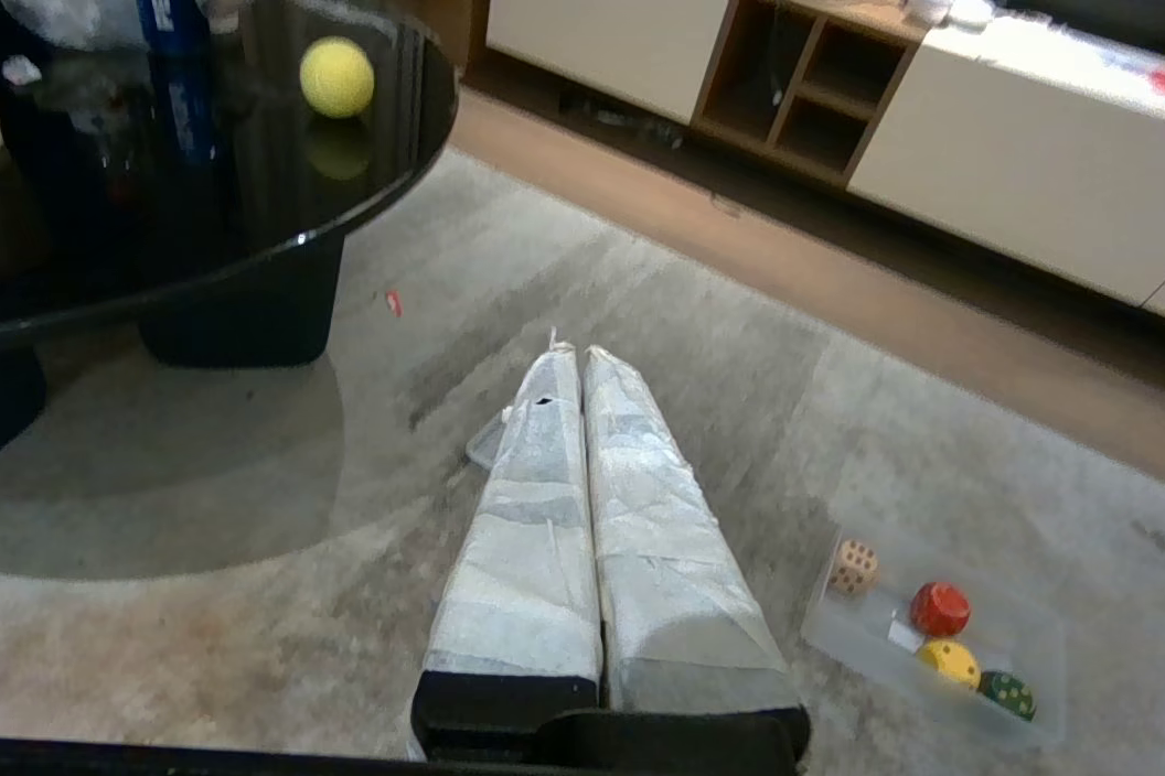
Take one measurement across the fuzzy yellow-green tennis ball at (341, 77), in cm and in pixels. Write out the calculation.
Real size ≈ 6.7 cm
Edge pixels: (300, 77), (373, 77)
Apparent size = 373 − 300 = 73 px
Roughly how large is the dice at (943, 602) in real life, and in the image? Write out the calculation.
Real size ≈ 7.1 cm
Edge pixels: (927, 635), (953, 585)
Apparent size = √((953 − 927)² + (635 − 585)²) = 56 px
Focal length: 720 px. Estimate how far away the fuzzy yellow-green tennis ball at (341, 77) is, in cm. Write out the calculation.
Distance from the camera = focal length × real size / apparent size = 720 × 6.7 / 73 = 66.1 cm
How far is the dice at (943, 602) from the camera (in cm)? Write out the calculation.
Distance from the camera = focal length × real size / apparent size = 720 × 7.1 / 56 = 91.3 cm
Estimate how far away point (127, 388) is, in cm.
98.6
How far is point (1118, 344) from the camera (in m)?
1.404
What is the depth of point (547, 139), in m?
1.726
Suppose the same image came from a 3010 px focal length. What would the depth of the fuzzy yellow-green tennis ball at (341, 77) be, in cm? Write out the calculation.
Distance from the camera = focal length × real size / apparent size = 3010 × 6.7 / 73 = 276.3 cm
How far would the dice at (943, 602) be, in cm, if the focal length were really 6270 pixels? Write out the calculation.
Distance from the camera = focal length × real size / apparent size = 6270 × 7.1 / 56 = 794.9 cm
